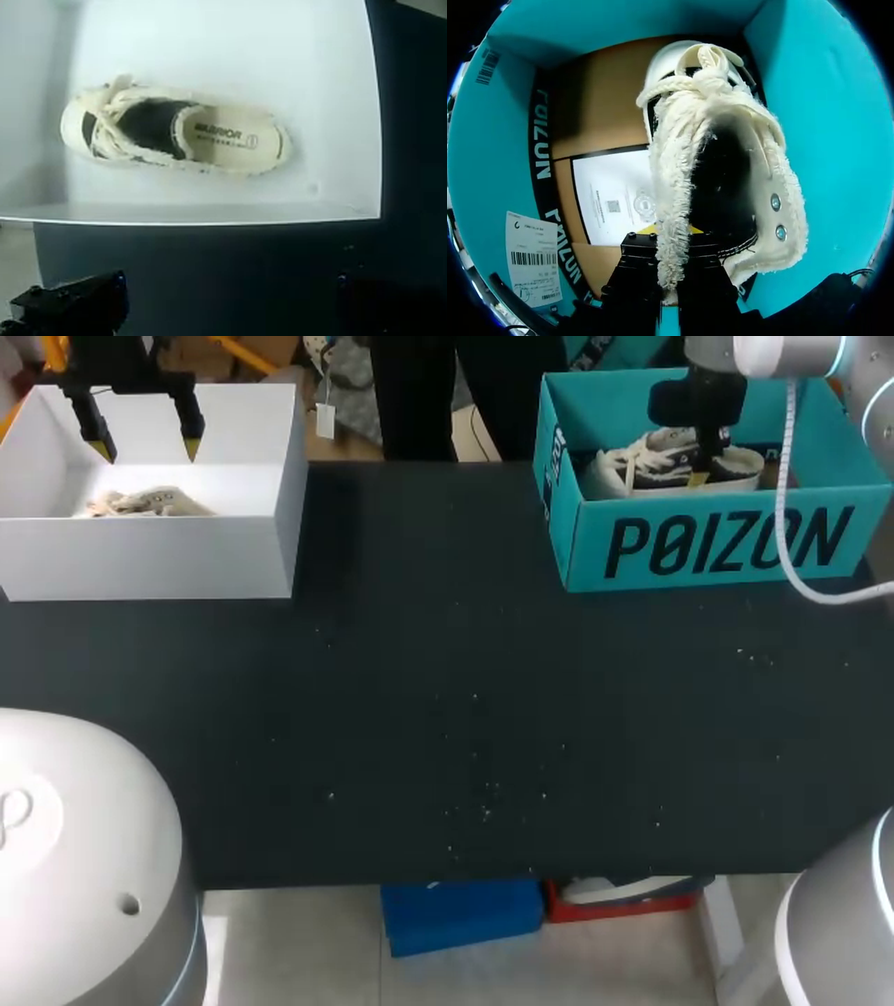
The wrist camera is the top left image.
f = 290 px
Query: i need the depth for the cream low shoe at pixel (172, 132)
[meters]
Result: It's 0.260 meters away.
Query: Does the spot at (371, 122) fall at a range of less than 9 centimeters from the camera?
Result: No
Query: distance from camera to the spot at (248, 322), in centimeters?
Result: 33.8 centimeters.
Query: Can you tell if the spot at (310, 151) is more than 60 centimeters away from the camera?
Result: No
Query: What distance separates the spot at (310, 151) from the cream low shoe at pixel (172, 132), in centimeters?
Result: Around 17.2 centimeters, point to point.
